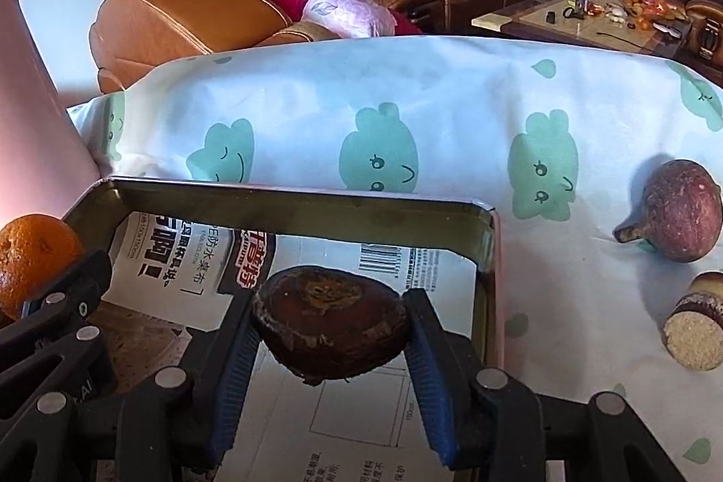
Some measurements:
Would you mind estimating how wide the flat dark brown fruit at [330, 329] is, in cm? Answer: 3.7 cm
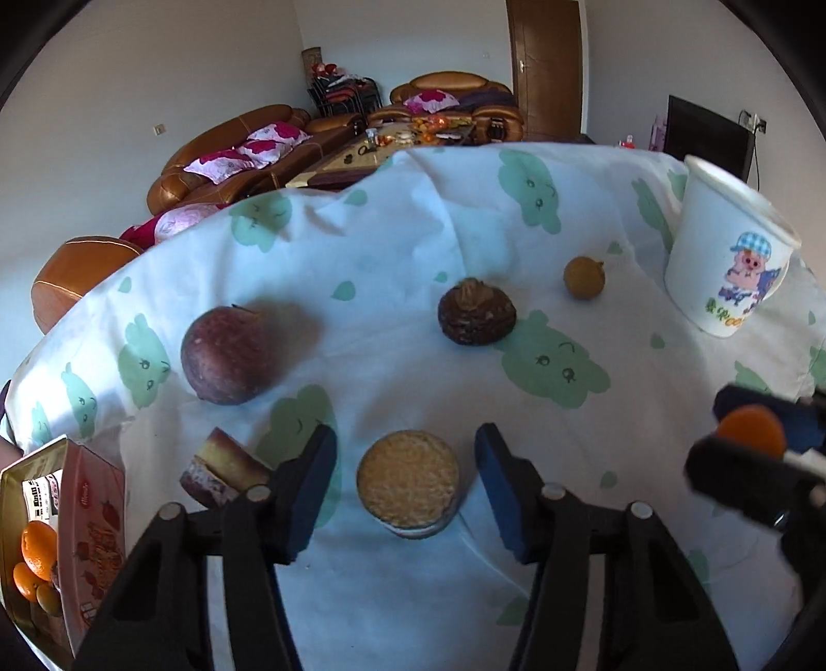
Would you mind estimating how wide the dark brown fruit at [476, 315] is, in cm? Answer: 3.7 cm
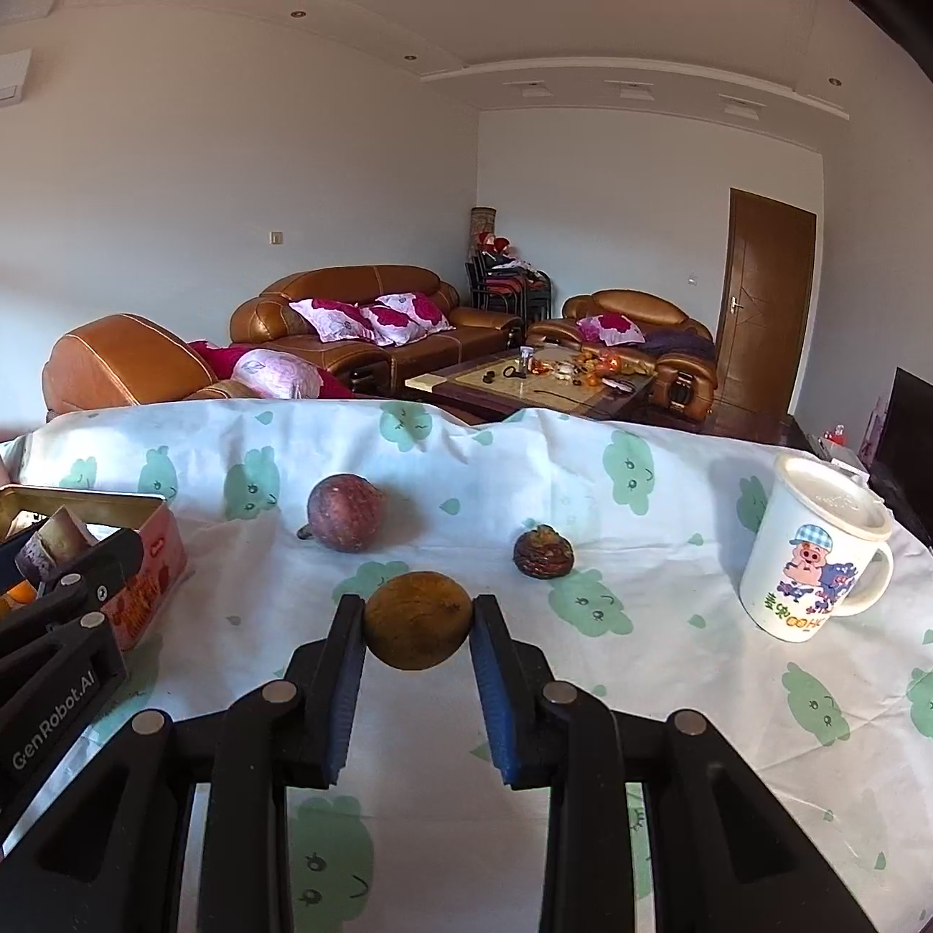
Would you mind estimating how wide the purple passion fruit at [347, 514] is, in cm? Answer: 4.8 cm
